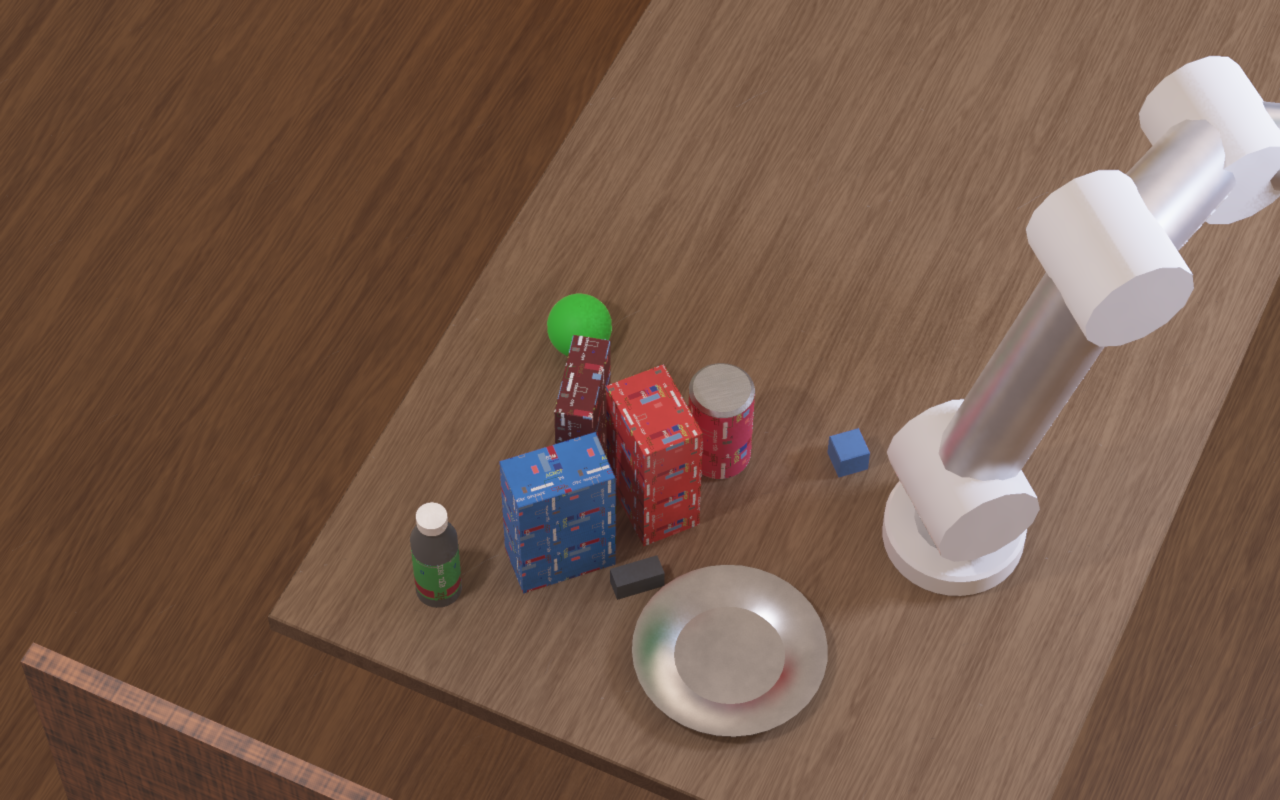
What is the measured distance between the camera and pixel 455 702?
293.1 centimetres

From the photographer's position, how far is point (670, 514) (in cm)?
298.6

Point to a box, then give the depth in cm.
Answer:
[558, 512], 288.1 cm

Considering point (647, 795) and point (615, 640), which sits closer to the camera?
point (615, 640)

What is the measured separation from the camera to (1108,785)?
387.3cm

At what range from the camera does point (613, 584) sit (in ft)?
9.760

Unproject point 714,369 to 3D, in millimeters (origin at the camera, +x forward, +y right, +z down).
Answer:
(2988, 75, -31)

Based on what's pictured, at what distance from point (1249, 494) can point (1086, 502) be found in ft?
3.755

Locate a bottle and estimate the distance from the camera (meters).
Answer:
[435,557], 2.894 meters

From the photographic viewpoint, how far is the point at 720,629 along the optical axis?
2.956 meters

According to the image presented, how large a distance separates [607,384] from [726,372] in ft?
0.393

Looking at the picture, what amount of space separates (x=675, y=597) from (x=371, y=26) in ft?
6.079

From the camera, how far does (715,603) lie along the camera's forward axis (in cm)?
297.1

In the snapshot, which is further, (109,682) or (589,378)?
(589,378)

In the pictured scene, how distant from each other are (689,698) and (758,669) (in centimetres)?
7.7

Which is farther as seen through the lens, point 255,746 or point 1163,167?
point 1163,167

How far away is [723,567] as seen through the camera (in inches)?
117.43

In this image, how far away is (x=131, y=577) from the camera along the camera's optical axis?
13.256 feet

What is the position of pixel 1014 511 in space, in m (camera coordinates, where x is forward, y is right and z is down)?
(2.898, 0.364, 0.108)
